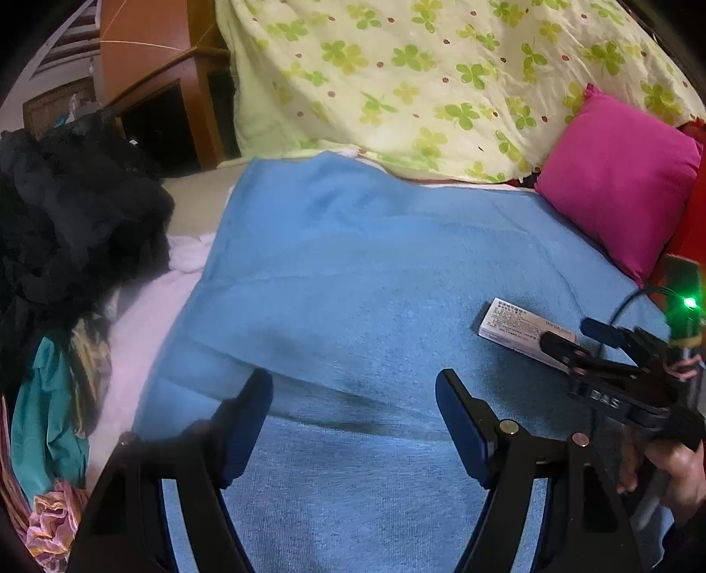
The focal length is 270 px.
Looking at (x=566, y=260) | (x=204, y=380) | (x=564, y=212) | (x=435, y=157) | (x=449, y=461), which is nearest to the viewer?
(x=449, y=461)

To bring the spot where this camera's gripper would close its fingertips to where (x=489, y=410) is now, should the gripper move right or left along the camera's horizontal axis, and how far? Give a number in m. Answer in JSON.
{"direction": "right", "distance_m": 0.049}

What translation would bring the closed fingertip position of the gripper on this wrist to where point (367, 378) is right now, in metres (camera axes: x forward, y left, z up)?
(0.106, -0.014, -0.033)

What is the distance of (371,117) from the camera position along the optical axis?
0.575 meters

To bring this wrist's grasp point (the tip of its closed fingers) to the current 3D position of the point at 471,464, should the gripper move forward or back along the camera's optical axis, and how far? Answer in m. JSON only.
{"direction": "back", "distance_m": 0.059}

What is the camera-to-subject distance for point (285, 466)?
182 mm

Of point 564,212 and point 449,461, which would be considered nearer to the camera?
point 449,461

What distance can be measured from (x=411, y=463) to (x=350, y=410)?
69mm

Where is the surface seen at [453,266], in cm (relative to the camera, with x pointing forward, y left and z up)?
(33.2, -13.2, 4.8)

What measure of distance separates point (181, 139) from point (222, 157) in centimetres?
15.0

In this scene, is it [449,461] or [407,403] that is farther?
[407,403]

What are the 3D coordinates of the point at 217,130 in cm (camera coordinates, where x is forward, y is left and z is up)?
(60.2, 39.4, 50.6)

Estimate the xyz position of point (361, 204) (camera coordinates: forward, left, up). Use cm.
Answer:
(43.9, -1.6, 16.8)

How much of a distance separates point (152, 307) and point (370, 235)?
36.4 cm

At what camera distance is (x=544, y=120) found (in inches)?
19.34

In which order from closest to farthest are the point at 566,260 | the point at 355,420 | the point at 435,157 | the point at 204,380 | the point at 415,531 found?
the point at 415,531, the point at 355,420, the point at 204,380, the point at 566,260, the point at 435,157

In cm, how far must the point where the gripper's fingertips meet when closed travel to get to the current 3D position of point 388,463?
10.6

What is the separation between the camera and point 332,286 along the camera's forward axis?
1.064 feet

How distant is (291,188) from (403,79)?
1.754 feet

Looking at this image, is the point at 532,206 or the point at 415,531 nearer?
the point at 415,531

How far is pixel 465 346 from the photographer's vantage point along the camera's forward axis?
25.0cm

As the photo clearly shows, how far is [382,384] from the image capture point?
23.1cm

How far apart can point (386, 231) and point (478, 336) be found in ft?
0.728

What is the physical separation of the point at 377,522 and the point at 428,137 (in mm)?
762

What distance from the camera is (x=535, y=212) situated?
450mm

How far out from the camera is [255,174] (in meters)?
0.451

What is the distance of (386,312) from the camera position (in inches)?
11.42
